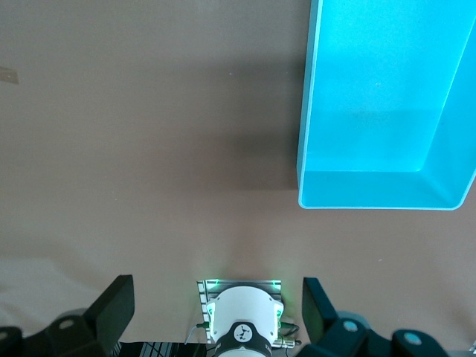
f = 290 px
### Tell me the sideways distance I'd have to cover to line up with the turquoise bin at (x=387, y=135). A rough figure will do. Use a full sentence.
The off-center distance of the turquoise bin from the gripper centerline is 26 cm to the right.

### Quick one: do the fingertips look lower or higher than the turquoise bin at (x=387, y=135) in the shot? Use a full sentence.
In the shot, the fingertips appear lower than the turquoise bin at (x=387, y=135).

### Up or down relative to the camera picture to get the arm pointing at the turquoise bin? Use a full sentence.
Seen from the hand camera, aiming at the turquoise bin calls for a shift up.

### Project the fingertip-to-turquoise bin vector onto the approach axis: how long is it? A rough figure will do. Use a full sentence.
The along-axis distance from the fingertips to the turquoise bin works out to 32 cm.

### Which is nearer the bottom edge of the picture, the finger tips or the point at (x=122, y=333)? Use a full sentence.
The point at (x=122, y=333) is nearer the bottom of the picture than the finger tips.

